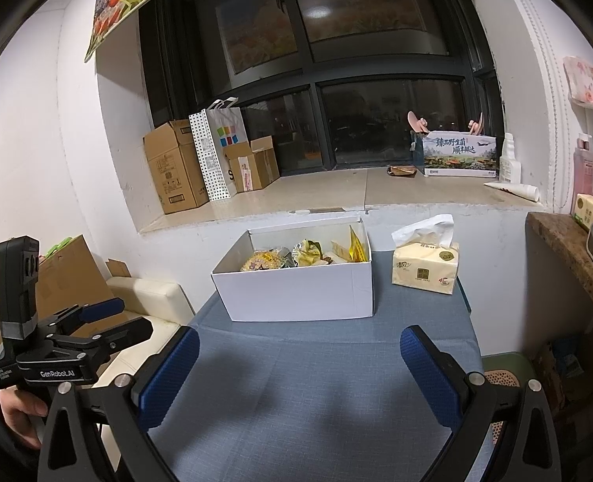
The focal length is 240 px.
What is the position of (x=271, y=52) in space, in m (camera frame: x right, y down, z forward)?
(-0.124, -0.937, 0.922)

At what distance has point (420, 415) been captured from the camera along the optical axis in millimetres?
221

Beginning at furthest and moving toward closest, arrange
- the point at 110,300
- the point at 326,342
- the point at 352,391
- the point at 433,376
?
the point at 326,342 > the point at 352,391 > the point at 110,300 > the point at 433,376

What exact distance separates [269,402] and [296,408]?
0.041 meters

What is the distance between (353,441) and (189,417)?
0.248 meters

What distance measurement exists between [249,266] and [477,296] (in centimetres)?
65.3

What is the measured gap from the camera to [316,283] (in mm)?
394

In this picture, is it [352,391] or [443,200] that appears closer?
[352,391]

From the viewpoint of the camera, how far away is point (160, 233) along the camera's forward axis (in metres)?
0.833

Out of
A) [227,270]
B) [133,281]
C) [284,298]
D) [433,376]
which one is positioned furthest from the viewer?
[133,281]

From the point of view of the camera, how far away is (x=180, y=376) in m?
0.082

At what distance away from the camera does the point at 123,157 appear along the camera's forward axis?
794 millimetres

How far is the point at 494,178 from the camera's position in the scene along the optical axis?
2.122 feet

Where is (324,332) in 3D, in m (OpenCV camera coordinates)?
(0.049, 0.160, 0.402)

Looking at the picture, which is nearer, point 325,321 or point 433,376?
point 433,376

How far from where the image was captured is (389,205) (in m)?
0.550

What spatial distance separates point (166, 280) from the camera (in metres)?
0.957

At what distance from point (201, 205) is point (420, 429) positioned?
103.6cm

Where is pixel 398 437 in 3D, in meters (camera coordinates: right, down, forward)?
(0.126, 0.238, 0.202)

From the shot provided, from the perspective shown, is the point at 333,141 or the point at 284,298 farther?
the point at 333,141

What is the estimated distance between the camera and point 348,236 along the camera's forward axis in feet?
1.847

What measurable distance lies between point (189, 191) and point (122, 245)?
0.467 metres

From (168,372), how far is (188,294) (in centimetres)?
99.0
